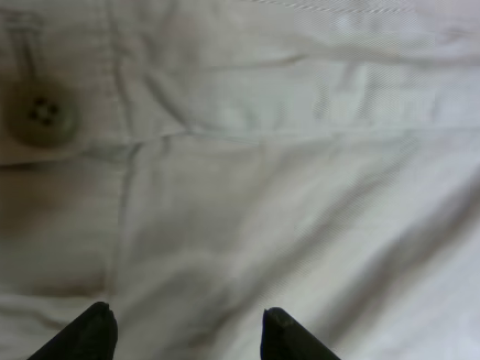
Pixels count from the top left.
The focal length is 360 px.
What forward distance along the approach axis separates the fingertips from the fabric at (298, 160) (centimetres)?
5.6 cm from the fingertips.

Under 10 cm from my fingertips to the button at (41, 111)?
Yes.

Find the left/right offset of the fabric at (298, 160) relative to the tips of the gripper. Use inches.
Looks like 1.7 in right.

